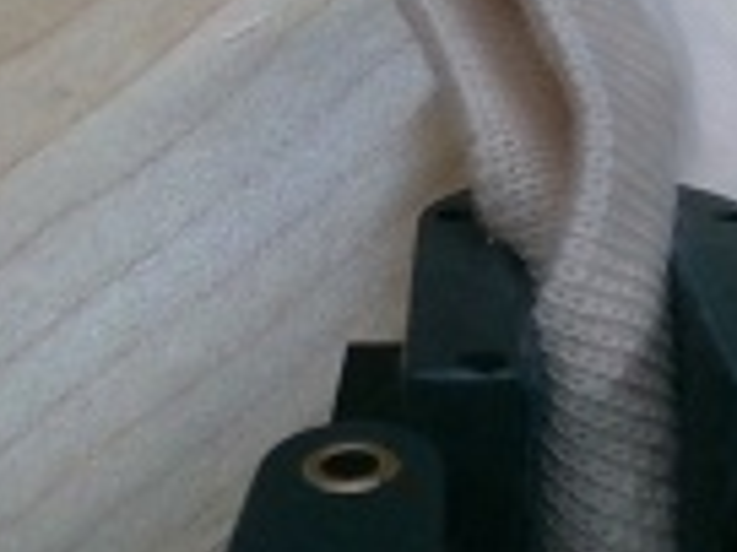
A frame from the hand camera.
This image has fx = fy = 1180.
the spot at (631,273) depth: 3.5 in.
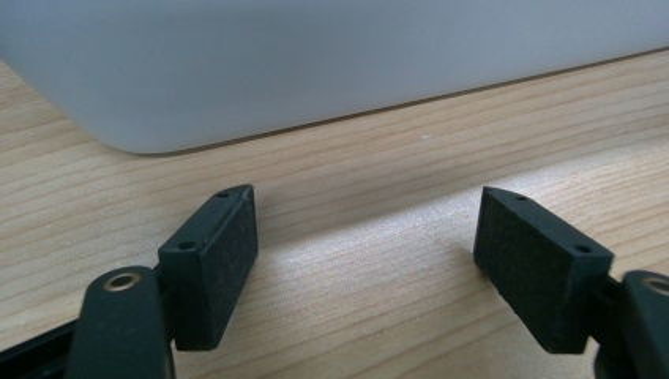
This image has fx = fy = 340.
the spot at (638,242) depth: 4.2 in.
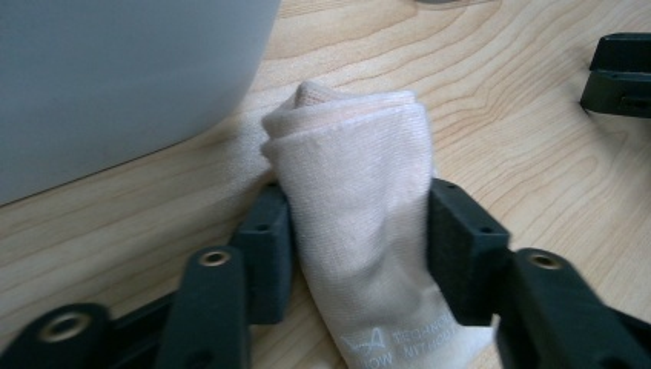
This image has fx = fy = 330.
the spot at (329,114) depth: 2.9 in.
